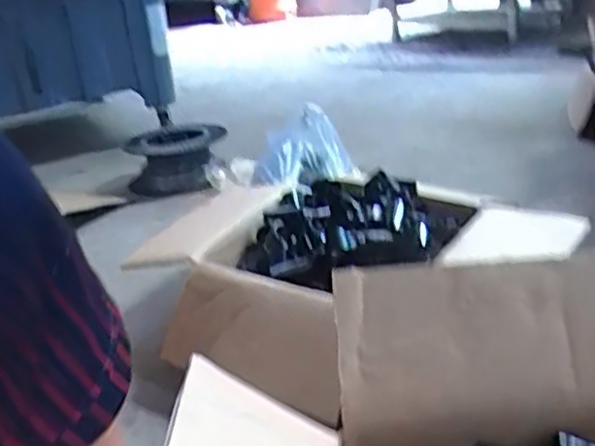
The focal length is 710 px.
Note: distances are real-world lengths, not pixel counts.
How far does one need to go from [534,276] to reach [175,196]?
1206mm

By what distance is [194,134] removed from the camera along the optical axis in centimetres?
181.4

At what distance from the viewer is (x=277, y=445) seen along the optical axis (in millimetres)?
520

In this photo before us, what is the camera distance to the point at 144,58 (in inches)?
83.31

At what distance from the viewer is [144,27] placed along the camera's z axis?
2.066 metres

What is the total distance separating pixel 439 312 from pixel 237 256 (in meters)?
0.502

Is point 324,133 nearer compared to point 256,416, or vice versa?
point 256,416

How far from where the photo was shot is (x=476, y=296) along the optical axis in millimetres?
598

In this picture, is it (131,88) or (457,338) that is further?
(131,88)

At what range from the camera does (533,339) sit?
59.3 cm

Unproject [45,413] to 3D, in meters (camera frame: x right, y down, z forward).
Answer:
(-0.093, 0.070, 0.259)

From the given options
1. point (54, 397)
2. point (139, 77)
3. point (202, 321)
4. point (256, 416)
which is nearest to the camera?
point (54, 397)

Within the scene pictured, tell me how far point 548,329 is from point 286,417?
234mm

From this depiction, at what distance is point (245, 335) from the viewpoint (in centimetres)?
84.1

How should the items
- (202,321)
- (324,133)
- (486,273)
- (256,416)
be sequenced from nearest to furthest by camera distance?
(256,416), (486,273), (202,321), (324,133)

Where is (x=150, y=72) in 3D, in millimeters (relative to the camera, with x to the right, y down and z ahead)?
(-443, -456, 2137)

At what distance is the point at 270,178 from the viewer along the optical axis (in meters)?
1.415

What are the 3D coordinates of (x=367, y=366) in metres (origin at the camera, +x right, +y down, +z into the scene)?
(0.060, 0.123, 0.611)

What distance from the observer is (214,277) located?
88.8 centimetres

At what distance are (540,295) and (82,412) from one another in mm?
446

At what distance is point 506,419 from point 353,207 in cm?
47.7

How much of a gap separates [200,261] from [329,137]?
24.38 inches

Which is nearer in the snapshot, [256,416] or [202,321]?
[256,416]
